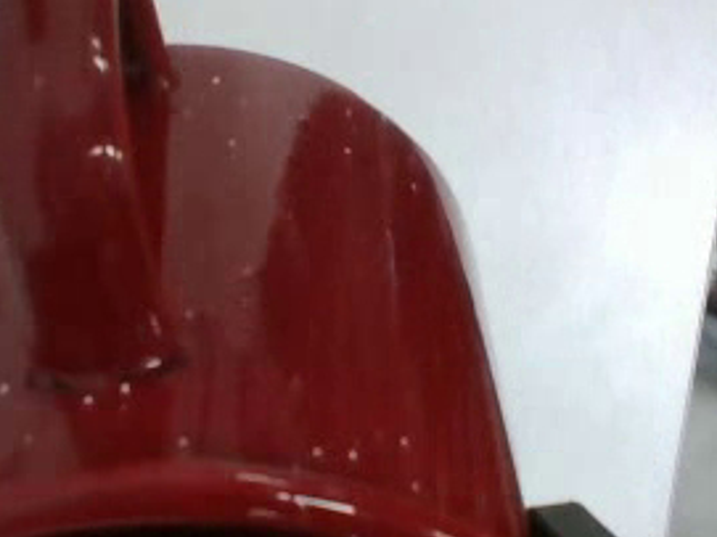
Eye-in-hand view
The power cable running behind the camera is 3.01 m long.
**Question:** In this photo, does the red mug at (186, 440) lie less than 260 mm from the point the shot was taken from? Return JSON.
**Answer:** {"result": true}

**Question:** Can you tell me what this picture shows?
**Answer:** It is a blurry close-up of a shiny red mug with a handle, seen against a smooth whitish surface.

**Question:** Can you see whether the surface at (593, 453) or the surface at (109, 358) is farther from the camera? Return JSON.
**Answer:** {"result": "surface at (593, 453)"}

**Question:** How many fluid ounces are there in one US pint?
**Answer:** There are 16 US fluid ounces in one US pint.

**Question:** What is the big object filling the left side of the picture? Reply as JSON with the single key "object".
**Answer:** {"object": "mug"}

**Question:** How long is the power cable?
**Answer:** 3.01 m

